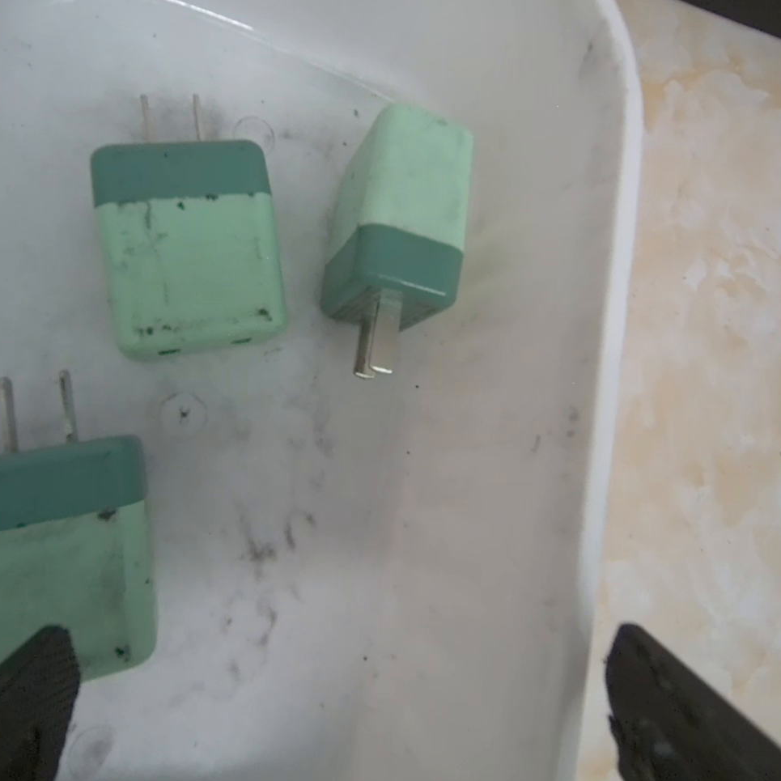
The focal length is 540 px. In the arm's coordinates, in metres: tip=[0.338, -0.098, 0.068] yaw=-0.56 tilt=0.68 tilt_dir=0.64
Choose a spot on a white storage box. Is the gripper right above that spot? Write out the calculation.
White storage box: at (617, 254)
Where the gripper would land: (289, 585)
Error right in the picture ≈ 0.056 m
Error up in the picture ≈ 0.071 m
Picture right, in the arm's axes = (cos(yaw), sin(yaw)) = (cos(-0.56), sin(-0.56)) = (0.847, -0.531)
Picture up, in the arm's axes = (-sin(yaw), cos(yaw)) = (0.531, 0.847)
Move = error right × picture right + error up × picture up = 0.056 × (0.847, -0.531) + 0.071 × (0.531, 0.847) = (0.085, 0.030) m
New position = tip + move = (0.338, -0.098) + (0.085, 0.030) = (0.423, -0.068) m
Distance to move = √(0.085² + 0.030²) = 0.090 m
Lined up (within 0.02 m)? 0.090 ≥ 0.02, so no
